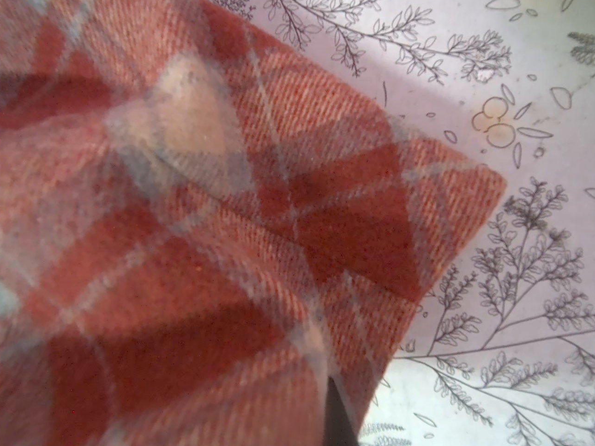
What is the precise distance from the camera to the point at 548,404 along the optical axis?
0.114 m

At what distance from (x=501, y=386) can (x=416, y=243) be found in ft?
0.210

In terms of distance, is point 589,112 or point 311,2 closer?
point 589,112

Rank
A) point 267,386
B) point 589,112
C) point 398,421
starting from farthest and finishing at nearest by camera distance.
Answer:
point 398,421
point 589,112
point 267,386

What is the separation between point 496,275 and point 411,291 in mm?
35

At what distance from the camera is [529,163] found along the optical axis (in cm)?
11.2

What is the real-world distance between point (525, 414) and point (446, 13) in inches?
5.79

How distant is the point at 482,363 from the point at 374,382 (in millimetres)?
47

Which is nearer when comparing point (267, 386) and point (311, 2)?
point (267, 386)

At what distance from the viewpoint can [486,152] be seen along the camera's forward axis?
116 millimetres

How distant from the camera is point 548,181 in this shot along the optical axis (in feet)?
0.364

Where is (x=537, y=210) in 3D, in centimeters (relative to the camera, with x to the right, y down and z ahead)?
(8.9, -0.4, 11.2)

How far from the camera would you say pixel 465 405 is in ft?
0.399

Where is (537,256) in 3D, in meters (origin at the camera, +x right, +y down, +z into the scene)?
(0.089, 0.012, 0.113)

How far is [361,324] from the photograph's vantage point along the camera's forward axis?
10.9 cm

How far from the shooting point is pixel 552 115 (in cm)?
11.0

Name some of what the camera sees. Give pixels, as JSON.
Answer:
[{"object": "plaid skirt", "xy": [155, 237]}]

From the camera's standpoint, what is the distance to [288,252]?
0.383ft
